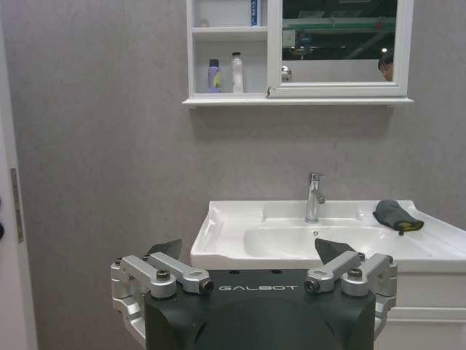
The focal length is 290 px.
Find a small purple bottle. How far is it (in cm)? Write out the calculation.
Position in the image: (214, 69)
Endpoints: (214, 59), (214, 92)
Span in the image = 92 - 59 = 33 px
Real span ~ 11.4 cm
Distance = focal length * real span / span in the image = 290 * 11.4 / 33 = 100.2 cm
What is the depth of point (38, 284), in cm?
117.2
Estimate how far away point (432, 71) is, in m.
1.02
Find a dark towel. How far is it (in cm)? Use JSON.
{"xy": [389, 213], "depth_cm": 99.5}
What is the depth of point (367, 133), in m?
1.06
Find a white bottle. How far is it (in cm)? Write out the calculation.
Position in the image: (237, 63)
Endpoints: (237, 52), (238, 92)
Span in the image = sqrt((238 - 237)**2 + (92 - 52)**2) = 40 px
Real span ~ 13.7 cm
Distance = focal length * real span / span in the image = 290 * 13.7 / 40 = 99.3 cm
